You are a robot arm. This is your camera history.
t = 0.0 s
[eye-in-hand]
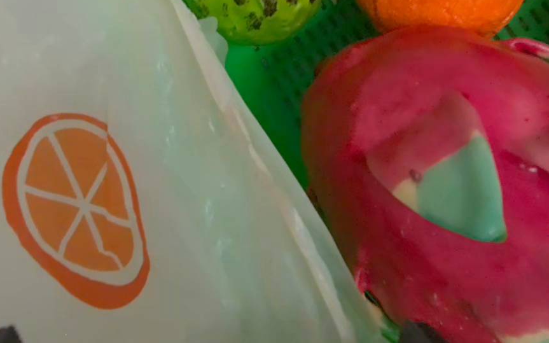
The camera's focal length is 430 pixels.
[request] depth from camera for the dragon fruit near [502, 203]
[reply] Somewhere near 11.8 centimetres.
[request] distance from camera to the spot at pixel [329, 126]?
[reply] Approximately 14.5 centimetres.
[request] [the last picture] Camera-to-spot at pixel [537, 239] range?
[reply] Approximately 11.6 centimetres.
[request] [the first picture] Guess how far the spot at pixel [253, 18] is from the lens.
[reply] It's roughly 18.2 centimetres from the lens.
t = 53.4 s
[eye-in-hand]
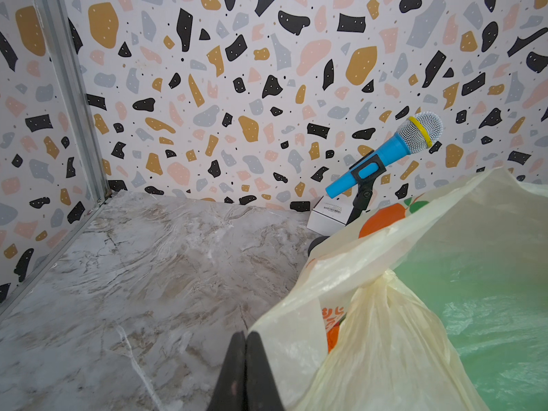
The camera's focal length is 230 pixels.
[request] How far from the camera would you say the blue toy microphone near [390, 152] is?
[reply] 37.9 centimetres from the camera.
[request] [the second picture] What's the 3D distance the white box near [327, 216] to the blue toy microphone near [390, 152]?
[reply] They're about 20.2 centimetres apart.
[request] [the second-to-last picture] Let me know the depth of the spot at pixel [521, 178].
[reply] 11.7 centimetres.
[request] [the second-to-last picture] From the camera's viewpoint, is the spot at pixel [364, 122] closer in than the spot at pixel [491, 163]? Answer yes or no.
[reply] no
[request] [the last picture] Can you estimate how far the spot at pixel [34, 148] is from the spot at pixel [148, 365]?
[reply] About 41.3 centimetres, straight-line.
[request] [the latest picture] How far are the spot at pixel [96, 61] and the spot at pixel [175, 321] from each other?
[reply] I'd say 49.3 centimetres.
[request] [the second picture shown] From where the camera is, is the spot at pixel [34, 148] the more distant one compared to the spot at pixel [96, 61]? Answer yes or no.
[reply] no
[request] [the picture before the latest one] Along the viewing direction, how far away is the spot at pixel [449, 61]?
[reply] Close to 13.3 centimetres.
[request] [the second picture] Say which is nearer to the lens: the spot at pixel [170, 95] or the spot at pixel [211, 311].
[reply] Going with the spot at pixel [211, 311].
